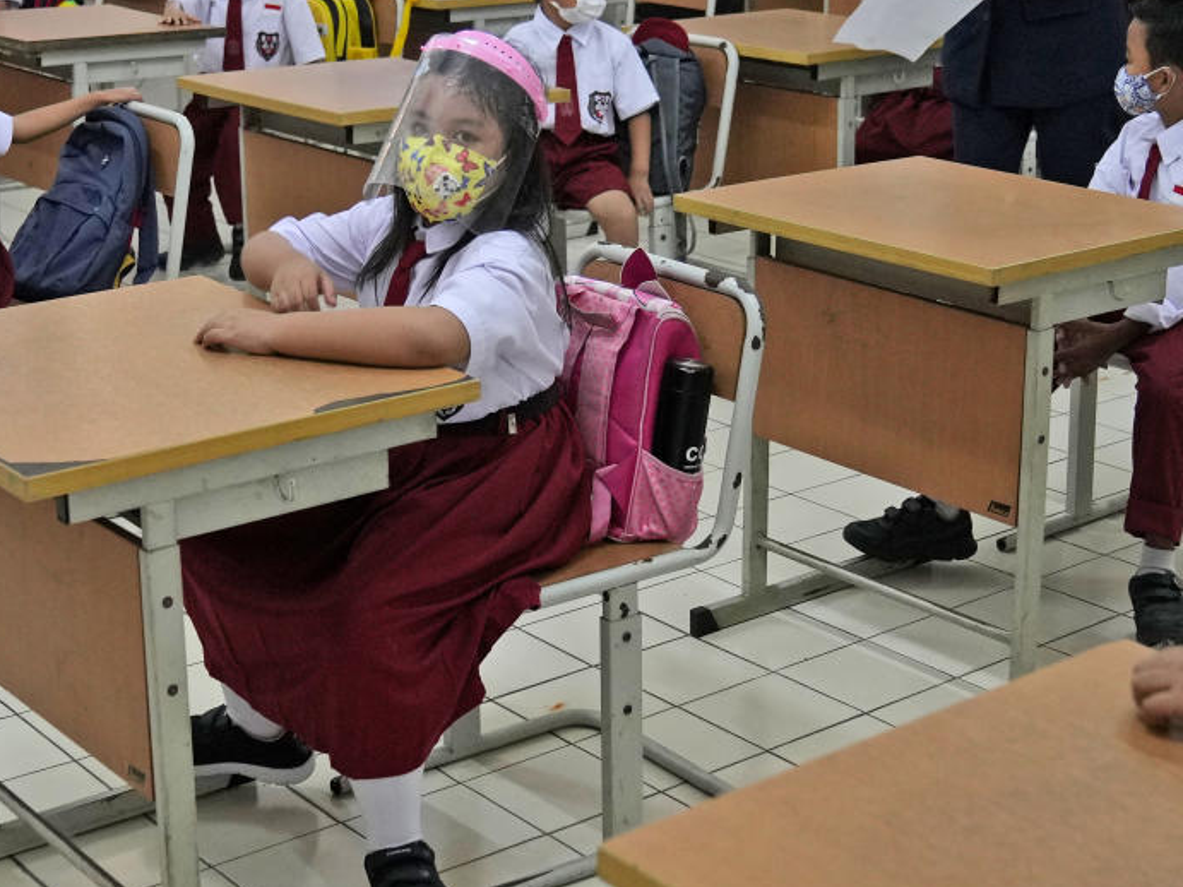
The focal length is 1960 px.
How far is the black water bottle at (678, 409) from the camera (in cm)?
266.2
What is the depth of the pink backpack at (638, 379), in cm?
269.7
